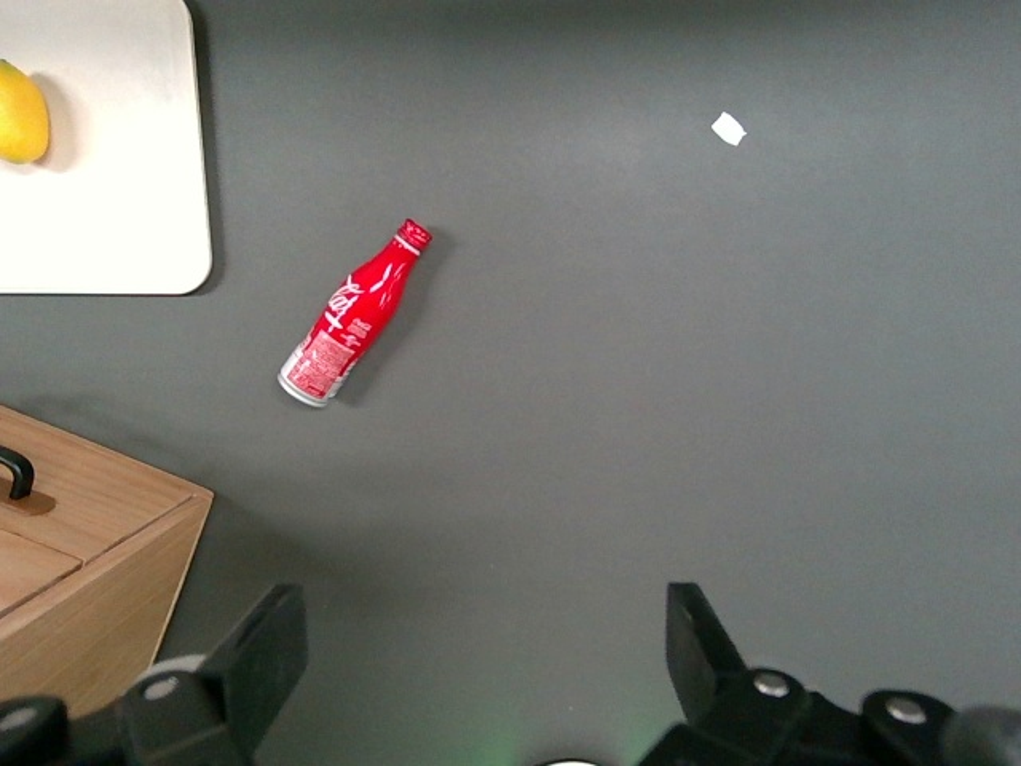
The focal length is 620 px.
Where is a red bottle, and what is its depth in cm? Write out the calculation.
Pixel: (359, 310)
Edges: (295, 396), (421, 227)
Size in pixels = sqrt((421 - 295)^2 + (396 - 227)^2) = 211 px
Physical size: about 18.5 cm
Distance = focal length * physical size / size in pixels = 620 * 18.5 / 211 = 54.4 cm
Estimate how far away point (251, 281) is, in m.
0.58
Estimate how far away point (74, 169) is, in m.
0.56
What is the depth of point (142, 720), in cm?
8.9
